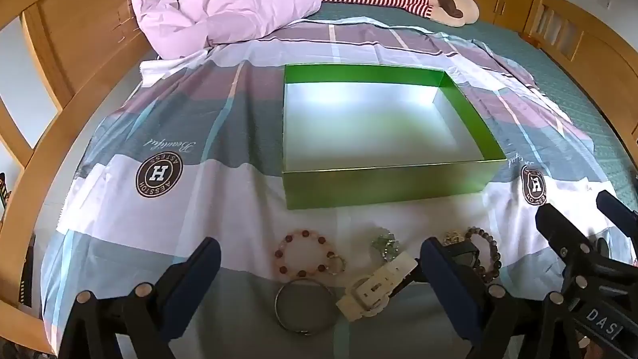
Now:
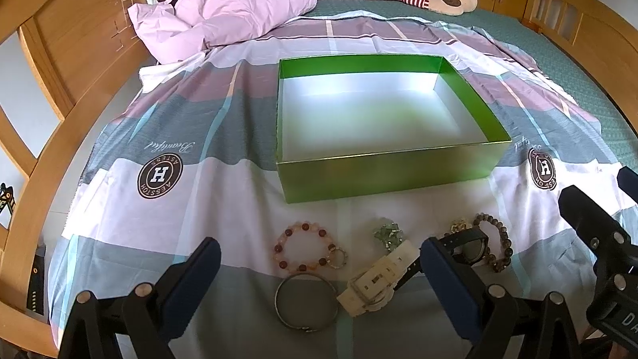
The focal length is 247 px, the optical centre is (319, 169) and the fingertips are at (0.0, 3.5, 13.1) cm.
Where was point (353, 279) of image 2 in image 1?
[354, 287]
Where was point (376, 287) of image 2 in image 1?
[375, 295]
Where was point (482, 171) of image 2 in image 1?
[476, 186]
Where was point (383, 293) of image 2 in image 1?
[380, 300]
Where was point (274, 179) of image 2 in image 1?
[276, 184]
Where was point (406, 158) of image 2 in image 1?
[405, 171]
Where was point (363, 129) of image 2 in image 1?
[365, 140]
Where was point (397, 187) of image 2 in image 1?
[395, 198]
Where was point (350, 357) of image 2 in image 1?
out of view
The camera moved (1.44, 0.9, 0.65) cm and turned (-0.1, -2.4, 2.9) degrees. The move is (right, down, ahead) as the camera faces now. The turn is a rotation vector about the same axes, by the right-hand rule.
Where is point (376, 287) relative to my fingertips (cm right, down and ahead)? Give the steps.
Match in image 1: (375, 295)
Lens distortion: too large to triangulate
Depth ~ 16.5 cm
Right of the camera ~ 4.2 cm
Down from the camera ~ 8.8 cm
Offset = (right, down, depth) - fingertips = (4.2, 8.8, 16.5) - (0.0, 3.5, 13.1) = (4.2, 5.3, 3.4) cm
Is that point where the fingertips would close? no
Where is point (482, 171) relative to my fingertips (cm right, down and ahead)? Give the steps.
Match in image 1: (476, 186)
Lens distortion: too large to triangulate
Depth ~ 27.0 cm
Right of the camera ~ 21.2 cm
Down from the camera ~ 0.3 cm
Offset = (right, down, depth) - fingertips = (21.2, 0.3, 27.0) - (0.0, 3.5, 13.1) = (21.2, -3.2, 13.9) cm
Is that point where the fingertips would close? no
